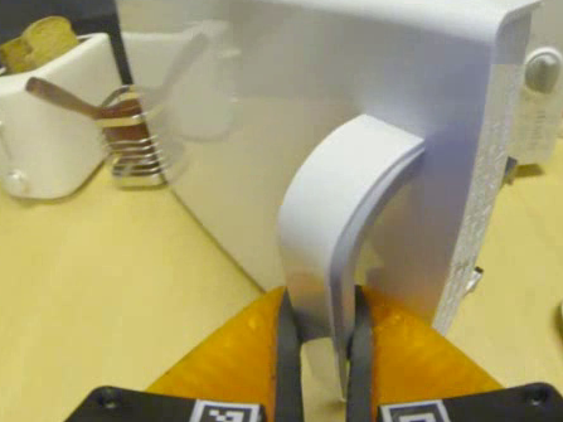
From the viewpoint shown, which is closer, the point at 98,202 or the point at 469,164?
the point at 469,164

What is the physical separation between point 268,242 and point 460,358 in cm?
14.9

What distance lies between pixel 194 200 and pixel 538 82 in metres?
0.34

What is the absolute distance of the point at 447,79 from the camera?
0.265ft

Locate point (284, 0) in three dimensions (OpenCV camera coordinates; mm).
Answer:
(-1, -75, 111)

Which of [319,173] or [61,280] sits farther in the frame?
[61,280]

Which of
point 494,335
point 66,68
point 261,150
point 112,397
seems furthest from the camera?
point 66,68

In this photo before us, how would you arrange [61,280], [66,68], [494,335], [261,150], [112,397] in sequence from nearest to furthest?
[112,397]
[261,150]
[494,335]
[61,280]
[66,68]

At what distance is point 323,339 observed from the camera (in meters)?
0.13

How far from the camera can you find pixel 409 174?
0.10 metres

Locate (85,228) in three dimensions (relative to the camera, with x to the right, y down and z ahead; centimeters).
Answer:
(-21.8, 3.3, 41.3)

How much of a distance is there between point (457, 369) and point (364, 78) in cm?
9.4

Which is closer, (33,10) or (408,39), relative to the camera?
(408,39)

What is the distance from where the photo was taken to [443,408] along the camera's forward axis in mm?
74

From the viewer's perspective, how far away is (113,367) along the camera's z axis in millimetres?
277

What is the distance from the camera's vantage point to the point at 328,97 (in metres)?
0.12

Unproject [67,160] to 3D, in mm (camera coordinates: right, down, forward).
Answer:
(-261, -55, 438)

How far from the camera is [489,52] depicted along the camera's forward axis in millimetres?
70

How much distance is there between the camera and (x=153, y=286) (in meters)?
0.35

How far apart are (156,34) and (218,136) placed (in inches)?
3.72

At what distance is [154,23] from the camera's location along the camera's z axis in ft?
0.74

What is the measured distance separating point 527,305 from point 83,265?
39.8 centimetres

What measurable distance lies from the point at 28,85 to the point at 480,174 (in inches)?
14.90
